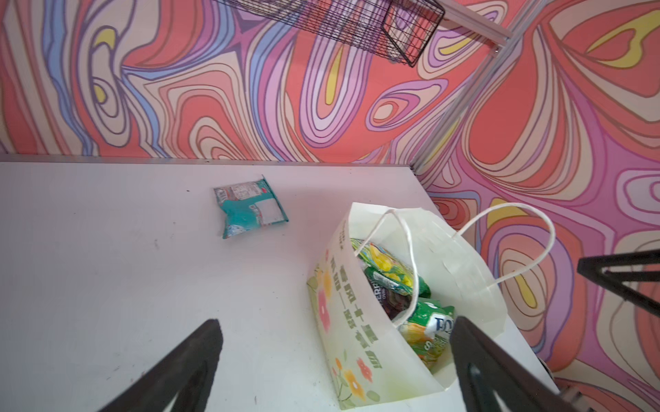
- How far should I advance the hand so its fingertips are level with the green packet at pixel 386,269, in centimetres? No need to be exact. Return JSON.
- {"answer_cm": 20}
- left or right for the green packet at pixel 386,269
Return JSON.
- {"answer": "right"}
